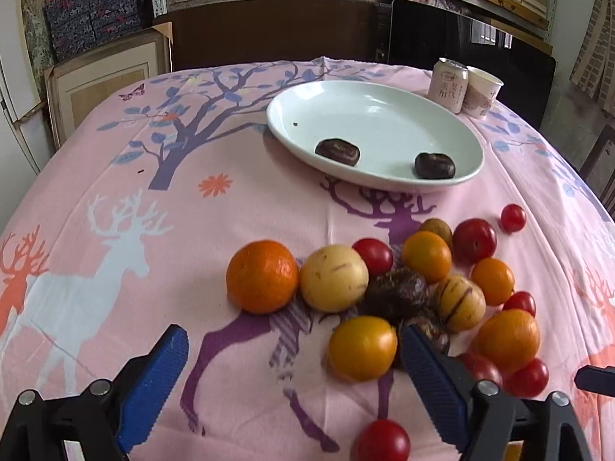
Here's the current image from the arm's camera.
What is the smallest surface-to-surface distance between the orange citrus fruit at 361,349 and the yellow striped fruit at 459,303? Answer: 4.0 centimeters
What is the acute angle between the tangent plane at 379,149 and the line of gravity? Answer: 88°
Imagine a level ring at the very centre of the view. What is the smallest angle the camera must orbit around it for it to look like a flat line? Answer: 48°
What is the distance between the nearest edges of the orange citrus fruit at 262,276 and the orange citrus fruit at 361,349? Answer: 3.3 centimeters
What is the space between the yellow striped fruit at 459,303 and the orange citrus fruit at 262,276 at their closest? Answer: 8.6 centimeters
